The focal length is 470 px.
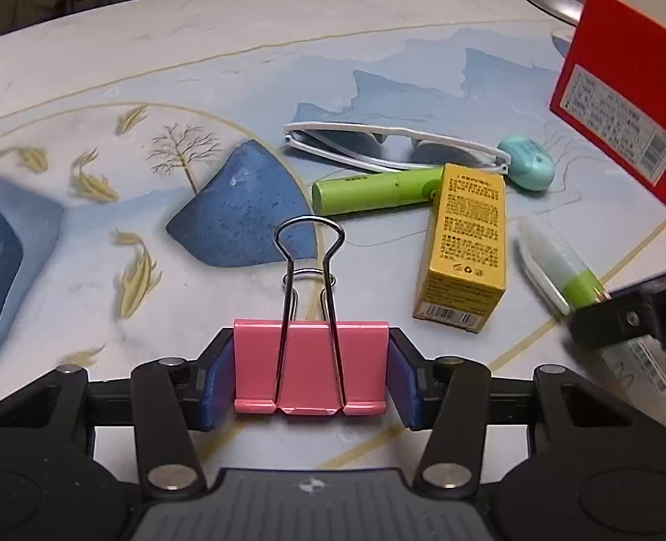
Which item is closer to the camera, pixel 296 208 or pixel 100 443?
pixel 100 443

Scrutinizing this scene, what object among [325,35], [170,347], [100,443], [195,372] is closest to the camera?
[195,372]

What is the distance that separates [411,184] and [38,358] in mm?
187

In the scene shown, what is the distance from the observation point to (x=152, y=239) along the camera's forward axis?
206 millimetres

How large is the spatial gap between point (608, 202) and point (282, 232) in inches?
8.21

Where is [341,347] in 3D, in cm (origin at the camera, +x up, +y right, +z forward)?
(-2.4, 0.3, 14.5)

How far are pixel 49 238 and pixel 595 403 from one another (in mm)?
227

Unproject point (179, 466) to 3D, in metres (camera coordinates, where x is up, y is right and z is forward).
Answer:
(-0.030, -0.023, 0.064)

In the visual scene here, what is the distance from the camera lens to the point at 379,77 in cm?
32.6

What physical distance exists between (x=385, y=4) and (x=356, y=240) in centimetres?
35.2

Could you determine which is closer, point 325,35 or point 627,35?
point 627,35

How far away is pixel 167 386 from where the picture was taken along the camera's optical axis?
91mm

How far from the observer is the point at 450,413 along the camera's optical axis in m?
0.083

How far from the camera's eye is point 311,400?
14.7 centimetres

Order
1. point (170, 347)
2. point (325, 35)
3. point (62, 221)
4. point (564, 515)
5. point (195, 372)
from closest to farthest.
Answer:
point (564, 515) < point (195, 372) < point (170, 347) < point (62, 221) < point (325, 35)

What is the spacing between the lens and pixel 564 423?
74 mm

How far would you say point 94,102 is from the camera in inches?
10.79

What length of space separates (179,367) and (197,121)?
7.98 inches

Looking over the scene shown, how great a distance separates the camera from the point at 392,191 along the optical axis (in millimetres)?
224

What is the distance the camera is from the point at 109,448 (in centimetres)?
14.1

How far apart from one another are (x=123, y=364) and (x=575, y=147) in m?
0.314

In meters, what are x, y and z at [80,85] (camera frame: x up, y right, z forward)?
(0.132, -0.184, 0.287)

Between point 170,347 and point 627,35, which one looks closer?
point 170,347
